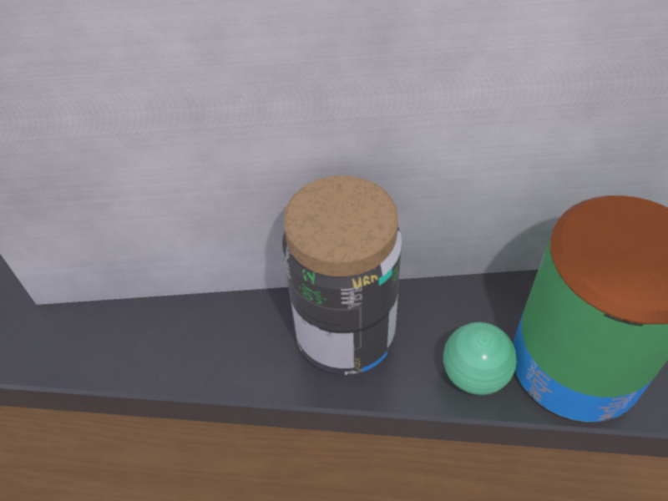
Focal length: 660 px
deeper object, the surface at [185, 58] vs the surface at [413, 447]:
The surface at [413, 447]
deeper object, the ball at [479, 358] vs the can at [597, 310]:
The ball
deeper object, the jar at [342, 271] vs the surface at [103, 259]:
The surface at [103, 259]
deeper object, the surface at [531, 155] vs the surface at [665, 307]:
The surface at [531, 155]
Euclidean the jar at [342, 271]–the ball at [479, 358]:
3.8 in
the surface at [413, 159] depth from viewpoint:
13.5 in
